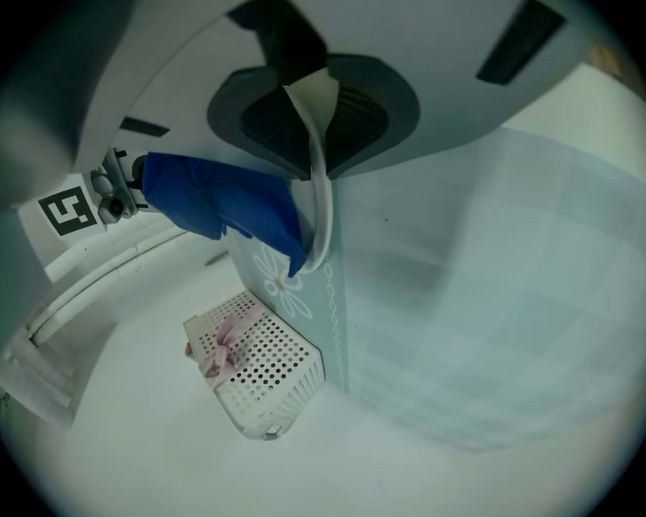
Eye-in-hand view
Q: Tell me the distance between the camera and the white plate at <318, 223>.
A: about 5.5 inches
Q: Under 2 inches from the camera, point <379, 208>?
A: no
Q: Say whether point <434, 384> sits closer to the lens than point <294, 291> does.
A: yes
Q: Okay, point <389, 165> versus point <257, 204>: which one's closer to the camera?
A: point <389, 165>
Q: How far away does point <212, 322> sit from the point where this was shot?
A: about 14.1 inches
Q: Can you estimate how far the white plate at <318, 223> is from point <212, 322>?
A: about 16.1 inches
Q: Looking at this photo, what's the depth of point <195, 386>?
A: about 14.8 inches
